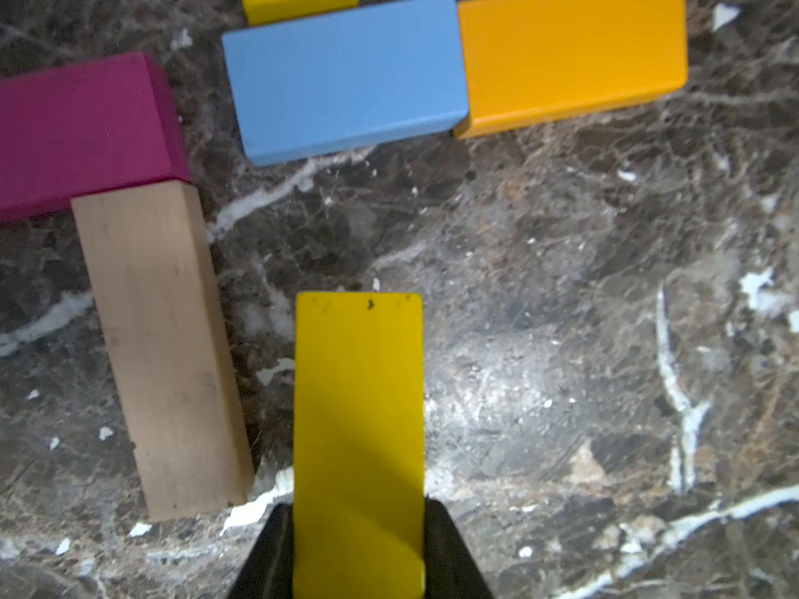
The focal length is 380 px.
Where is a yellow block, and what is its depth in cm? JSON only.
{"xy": [357, 512], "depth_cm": 8.3}
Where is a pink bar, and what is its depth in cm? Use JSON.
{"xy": [27, 141], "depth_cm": 9.5}
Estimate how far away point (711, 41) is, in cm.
11.4
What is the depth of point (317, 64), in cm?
9.6
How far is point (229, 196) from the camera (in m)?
0.113
